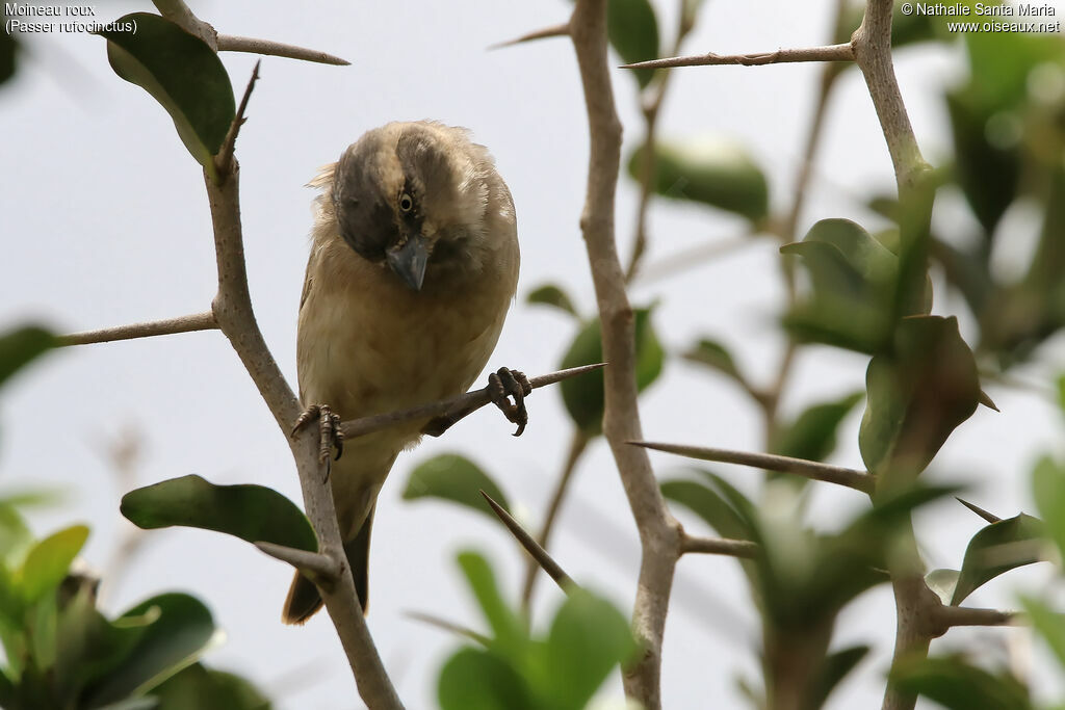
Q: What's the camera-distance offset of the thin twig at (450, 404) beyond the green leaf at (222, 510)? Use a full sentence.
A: Relative to the camera, the thin twig at (450, 404) is deeper than the green leaf at (222, 510) by 0.063 m.
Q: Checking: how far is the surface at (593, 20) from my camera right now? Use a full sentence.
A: The surface at (593, 20) appears at a camera distance of 0.514 m.
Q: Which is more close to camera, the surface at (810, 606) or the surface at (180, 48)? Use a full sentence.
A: Checking the surface at (810, 606) against the surface at (180, 48), the one with less depth is the surface at (810, 606).
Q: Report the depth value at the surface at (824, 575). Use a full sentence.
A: The estimated depth of the surface at (824, 575) from the camera is 0.291 m.
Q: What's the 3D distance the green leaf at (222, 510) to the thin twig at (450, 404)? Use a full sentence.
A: The thin twig at (450, 404) lies at a distance from the green leaf at (222, 510) of about 0.084 m.
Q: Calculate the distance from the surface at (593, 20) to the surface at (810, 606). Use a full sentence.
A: The surface at (810, 606) lies at a distance from the surface at (593, 20) of about 0.265 m.
